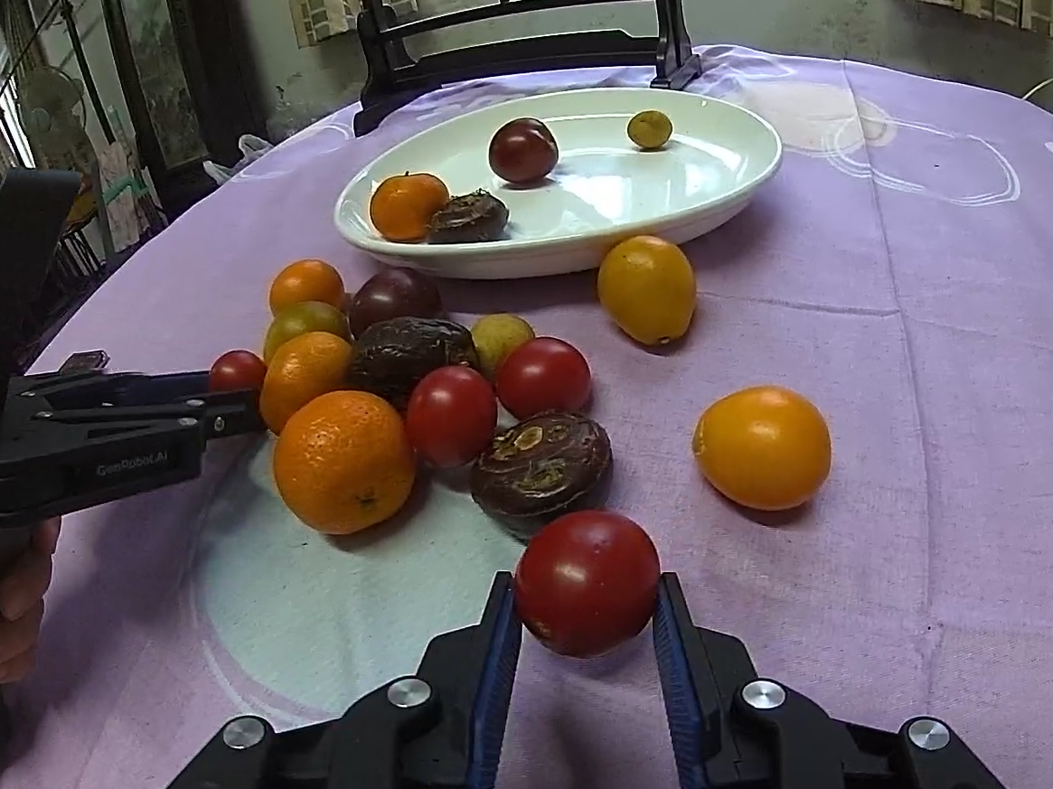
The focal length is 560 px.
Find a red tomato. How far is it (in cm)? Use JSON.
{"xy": [451, 414], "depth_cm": 15.7}
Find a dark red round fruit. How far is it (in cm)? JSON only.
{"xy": [587, 577], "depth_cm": 10.2}
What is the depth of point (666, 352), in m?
0.207
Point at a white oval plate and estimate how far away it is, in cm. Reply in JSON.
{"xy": [607, 189], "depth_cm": 29.4}
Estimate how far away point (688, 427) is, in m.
0.183
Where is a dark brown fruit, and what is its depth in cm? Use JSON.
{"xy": [547, 466], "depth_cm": 15.0}
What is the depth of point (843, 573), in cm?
14.0
